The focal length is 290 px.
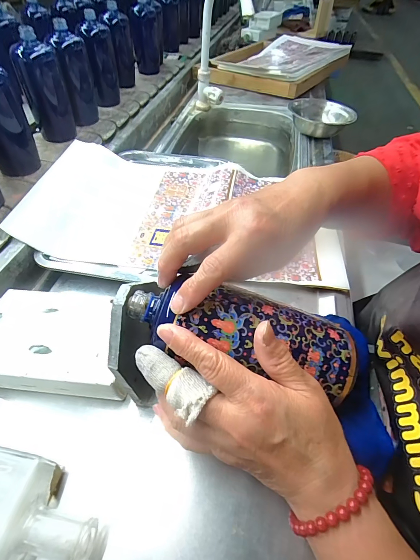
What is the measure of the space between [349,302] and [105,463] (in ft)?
1.15

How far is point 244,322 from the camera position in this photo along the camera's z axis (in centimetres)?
21.9

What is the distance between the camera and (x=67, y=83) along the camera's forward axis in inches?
25.37

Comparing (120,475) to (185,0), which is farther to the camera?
(185,0)

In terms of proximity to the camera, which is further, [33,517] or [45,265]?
[45,265]

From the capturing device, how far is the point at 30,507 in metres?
0.23

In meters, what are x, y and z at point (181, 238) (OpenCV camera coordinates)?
(-0.021, -0.030, 0.209)

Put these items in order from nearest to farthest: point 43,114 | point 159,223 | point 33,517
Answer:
point 33,517
point 159,223
point 43,114

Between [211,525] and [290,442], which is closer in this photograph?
[290,442]

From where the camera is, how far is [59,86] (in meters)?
0.62

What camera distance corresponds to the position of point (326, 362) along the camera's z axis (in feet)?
0.73

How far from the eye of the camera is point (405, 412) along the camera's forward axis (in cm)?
22.4

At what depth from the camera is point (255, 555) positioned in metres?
0.23

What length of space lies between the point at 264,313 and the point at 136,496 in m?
0.20

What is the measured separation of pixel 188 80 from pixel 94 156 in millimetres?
640

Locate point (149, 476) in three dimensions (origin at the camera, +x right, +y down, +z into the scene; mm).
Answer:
(-57, 184, 270)

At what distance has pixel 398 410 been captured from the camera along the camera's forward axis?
0.751ft

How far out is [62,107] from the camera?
642mm

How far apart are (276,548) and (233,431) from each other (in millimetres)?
139

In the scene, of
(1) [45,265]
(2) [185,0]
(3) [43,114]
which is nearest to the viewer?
(1) [45,265]

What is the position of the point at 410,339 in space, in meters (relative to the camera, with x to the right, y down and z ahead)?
(0.149, 0.044, 0.213)

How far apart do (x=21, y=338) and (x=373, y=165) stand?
0.41m

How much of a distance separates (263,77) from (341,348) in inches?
38.94
